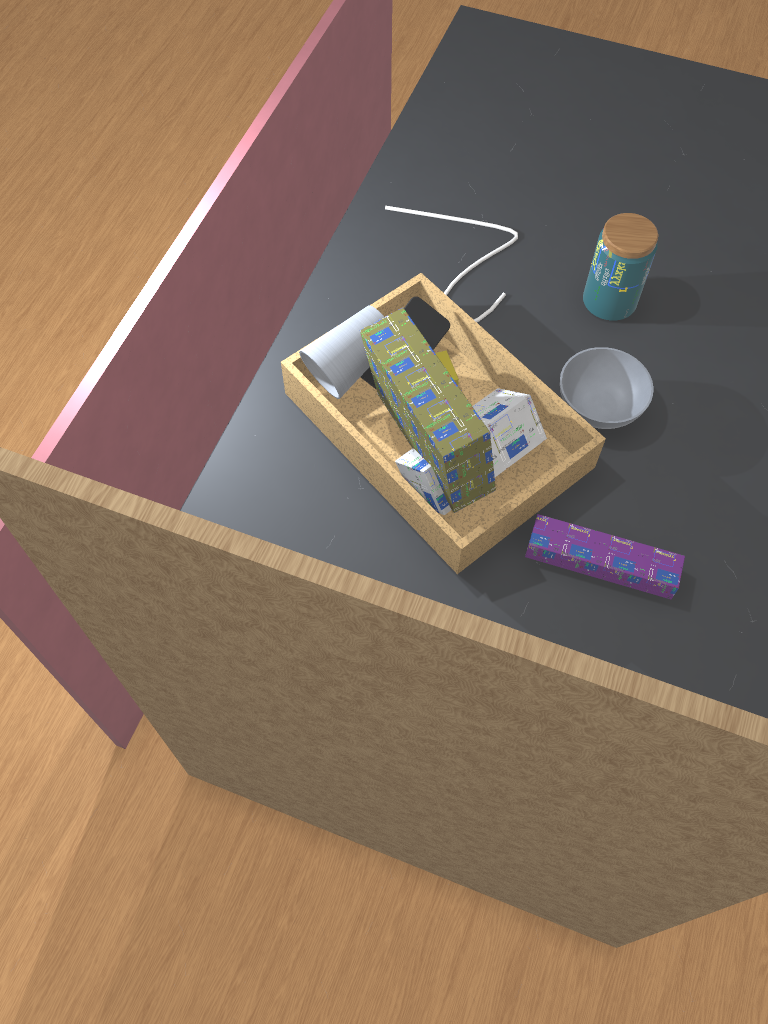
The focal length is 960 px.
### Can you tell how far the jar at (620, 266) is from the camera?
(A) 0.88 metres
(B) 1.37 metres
(B) 1.37 metres

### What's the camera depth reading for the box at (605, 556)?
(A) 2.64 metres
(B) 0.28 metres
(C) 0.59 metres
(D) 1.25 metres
(D) 1.25 metres

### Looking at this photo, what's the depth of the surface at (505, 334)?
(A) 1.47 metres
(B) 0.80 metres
(A) 1.47 metres

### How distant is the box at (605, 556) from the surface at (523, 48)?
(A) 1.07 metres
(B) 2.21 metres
(A) 1.07 metres

